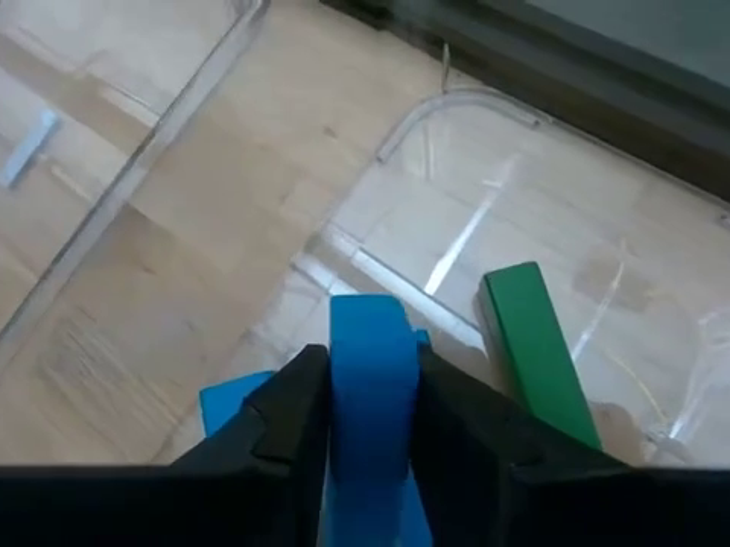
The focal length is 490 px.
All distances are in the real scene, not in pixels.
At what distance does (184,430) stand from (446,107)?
0.15 metres

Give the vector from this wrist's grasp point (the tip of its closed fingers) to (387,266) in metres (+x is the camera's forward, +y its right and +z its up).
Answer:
(0.064, 0.006, 0.021)

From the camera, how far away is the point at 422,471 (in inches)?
3.54

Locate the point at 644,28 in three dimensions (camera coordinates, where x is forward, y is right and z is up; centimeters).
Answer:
(16.7, 9.0, 7.9)

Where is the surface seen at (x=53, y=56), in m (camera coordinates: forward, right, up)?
(0.217, -0.145, 0.101)

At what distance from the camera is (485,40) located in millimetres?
178

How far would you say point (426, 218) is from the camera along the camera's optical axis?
0.18m

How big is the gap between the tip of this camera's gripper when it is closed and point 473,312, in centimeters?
6.7

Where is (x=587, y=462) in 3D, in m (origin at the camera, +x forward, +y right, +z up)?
(0.060, 0.026, -0.022)

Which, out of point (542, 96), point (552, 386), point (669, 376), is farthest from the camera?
point (542, 96)

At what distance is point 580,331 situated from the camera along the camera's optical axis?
161 millimetres

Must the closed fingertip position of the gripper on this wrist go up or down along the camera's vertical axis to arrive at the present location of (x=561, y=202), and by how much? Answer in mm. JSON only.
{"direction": "up", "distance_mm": 43}

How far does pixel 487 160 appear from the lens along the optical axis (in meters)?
0.18

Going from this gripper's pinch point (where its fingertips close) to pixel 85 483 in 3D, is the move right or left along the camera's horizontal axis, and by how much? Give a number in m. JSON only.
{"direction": "left", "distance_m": 0.020}

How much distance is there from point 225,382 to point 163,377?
0.110 ft

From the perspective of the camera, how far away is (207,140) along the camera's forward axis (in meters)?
0.20

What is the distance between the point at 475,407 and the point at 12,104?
0.25 metres

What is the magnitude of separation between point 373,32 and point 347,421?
16.3cm

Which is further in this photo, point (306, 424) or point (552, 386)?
point (552, 386)

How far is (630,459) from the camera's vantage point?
0.15m

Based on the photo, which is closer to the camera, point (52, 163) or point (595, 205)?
point (595, 205)

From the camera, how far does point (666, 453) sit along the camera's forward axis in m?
0.15

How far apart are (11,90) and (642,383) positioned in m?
0.28

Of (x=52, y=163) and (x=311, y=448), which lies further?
(x=52, y=163)

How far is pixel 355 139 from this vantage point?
18.7 centimetres

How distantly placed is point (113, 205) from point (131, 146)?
27mm

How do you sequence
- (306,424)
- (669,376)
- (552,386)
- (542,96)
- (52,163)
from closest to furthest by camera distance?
1. (306,424)
2. (552,386)
3. (669,376)
4. (542,96)
5. (52,163)
